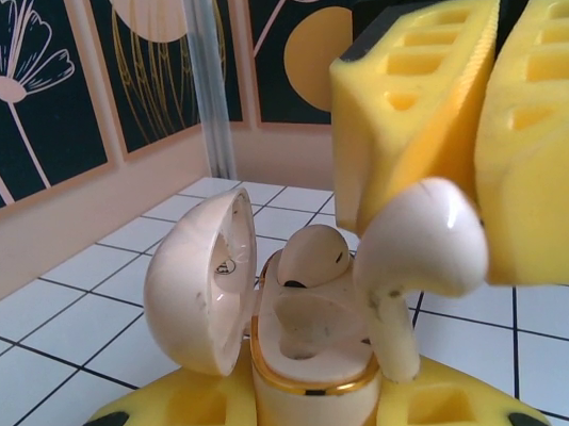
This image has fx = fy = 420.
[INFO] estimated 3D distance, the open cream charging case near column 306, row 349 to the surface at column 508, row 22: 9.2 cm
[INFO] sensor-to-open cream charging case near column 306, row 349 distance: 6.9 cm
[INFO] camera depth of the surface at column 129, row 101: 70.8 cm
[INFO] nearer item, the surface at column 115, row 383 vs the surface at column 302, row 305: the surface at column 302, row 305
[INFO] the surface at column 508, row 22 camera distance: 10.1 cm
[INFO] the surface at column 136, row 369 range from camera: 42.4 cm
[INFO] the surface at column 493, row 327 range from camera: 42.9 cm
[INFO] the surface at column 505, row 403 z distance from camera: 6.4 cm
